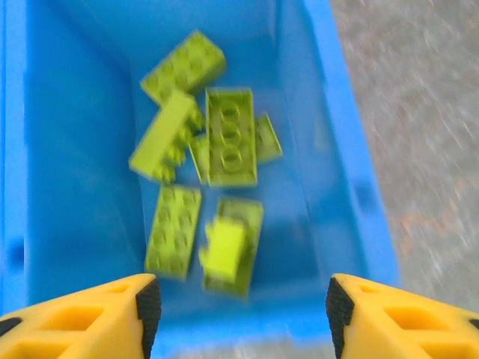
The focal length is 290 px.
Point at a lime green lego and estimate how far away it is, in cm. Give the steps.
Location: (195, 63)
Edge pixels: (154, 100), (215, 45)
Size in the image = sqrt((215 - 154)**2 + (100 - 45)**2) = 82 px
Physical size ~ 6.4 cm
Depth = focal length * physical size / size in the image = 290 * 6.4 / 82 = 22.6 cm
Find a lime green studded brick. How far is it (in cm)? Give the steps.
Location: (165, 141)
Edge pixels: (147, 177), (191, 96)
Size in the image = sqrt((191 - 147)**2 + (177 - 96)**2) = 92 px
Physical size ~ 6.6 cm
Depth = focal length * physical size / size in the image = 290 * 6.6 / 92 = 20.8 cm
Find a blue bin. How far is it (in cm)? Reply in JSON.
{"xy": [77, 112], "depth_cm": 16.8}
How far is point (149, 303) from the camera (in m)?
0.085
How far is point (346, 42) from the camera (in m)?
0.244
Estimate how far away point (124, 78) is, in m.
0.237
